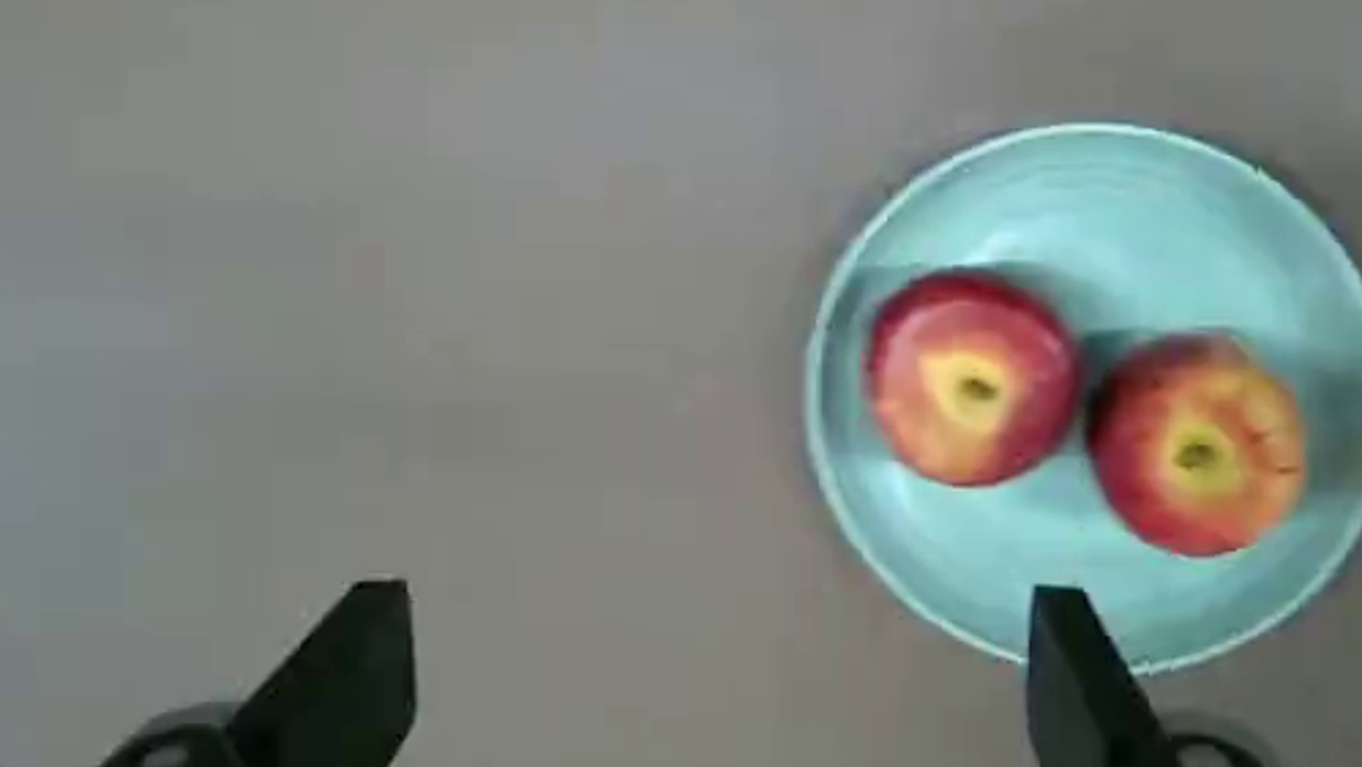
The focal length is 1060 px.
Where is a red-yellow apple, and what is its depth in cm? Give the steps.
Pixel: (1194, 427)
Edge pixels: (1118, 366), (1276, 524)
Span in the image = √((1276 - 1118)² + (524 - 366)²) = 223 px
True span ≈ 6.7 cm
Depth = focal length × true span / span in the image = 1060 × 6.7 / 223 = 31.8 cm
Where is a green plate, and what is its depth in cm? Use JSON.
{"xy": [1145, 230], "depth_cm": 37.6}
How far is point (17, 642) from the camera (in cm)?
53.6
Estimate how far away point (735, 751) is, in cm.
44.8
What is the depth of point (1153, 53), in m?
0.381
